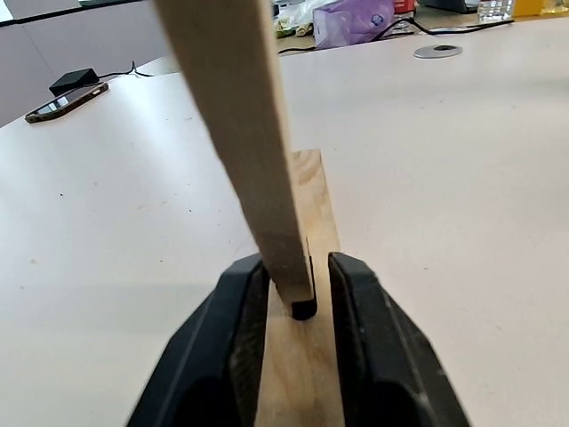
please estimate depth for the point at [306, 275]
Answer in cm. 8.0 centimeters
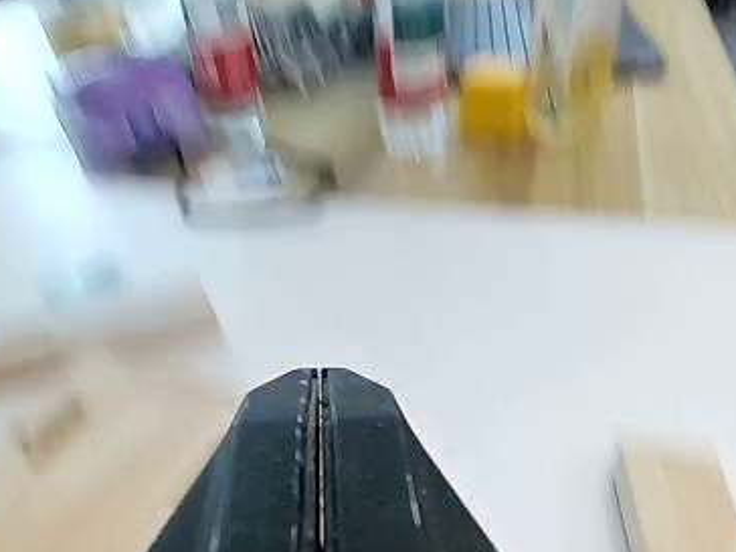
please estimate depth for the point at [437, 39]
Answer in cm. 53.7 centimeters
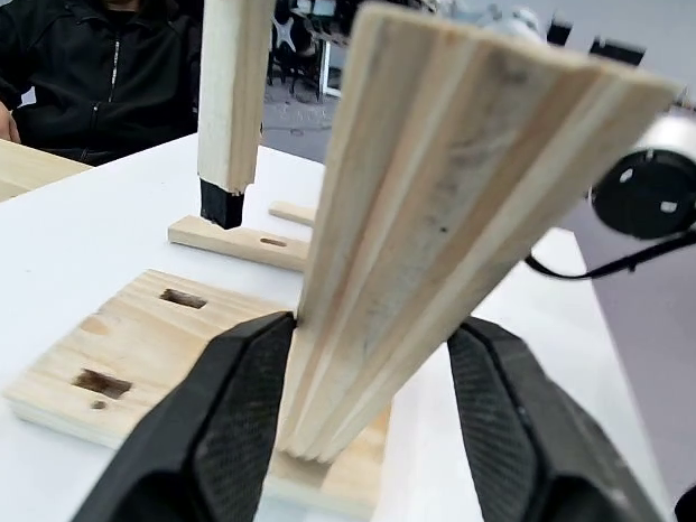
please estimate depth for the tilted light wooden leg near [439, 218]
Answer in cm. 6.5 centimeters
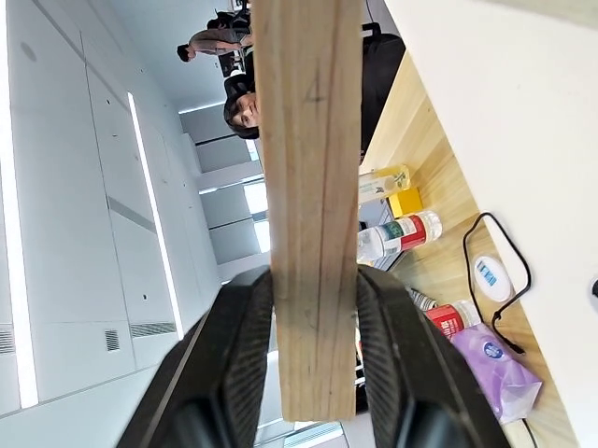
please estimate depth for the point at [490, 78]
Answer in cm. 33.9 centimeters
